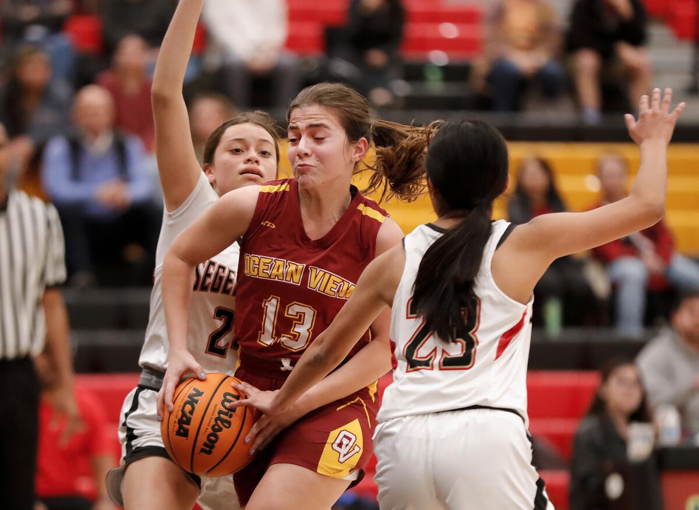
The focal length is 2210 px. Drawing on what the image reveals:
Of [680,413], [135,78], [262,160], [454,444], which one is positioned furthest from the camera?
[135,78]

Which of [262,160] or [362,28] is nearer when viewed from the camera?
[262,160]

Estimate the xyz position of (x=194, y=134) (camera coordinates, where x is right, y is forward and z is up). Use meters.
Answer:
(-1.20, 17.19, 0.94)

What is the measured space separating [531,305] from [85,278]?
36.2 ft

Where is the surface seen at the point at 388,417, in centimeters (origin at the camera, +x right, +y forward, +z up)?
(11, 643, -47)

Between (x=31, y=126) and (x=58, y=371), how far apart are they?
24.9 feet

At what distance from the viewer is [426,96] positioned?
74.3 ft

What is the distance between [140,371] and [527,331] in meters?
9.48

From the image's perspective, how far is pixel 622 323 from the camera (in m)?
17.5

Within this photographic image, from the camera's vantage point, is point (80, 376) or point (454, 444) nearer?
point (454, 444)

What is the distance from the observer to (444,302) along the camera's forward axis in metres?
6.21

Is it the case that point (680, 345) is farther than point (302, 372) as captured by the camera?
Yes

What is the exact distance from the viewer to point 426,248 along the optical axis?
641 centimetres

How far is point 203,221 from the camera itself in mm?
7363

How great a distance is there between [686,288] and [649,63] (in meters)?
5.65

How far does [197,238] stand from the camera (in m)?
7.37

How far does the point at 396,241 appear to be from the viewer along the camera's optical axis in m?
7.41

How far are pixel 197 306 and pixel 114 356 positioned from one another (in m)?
8.09

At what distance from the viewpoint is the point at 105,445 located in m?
13.3

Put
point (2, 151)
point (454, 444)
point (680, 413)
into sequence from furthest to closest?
point (680, 413), point (2, 151), point (454, 444)

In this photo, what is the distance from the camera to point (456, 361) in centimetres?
623

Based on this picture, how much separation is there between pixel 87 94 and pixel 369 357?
10709 mm

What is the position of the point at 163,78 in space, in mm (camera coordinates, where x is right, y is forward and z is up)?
(-633, 7559, 601)
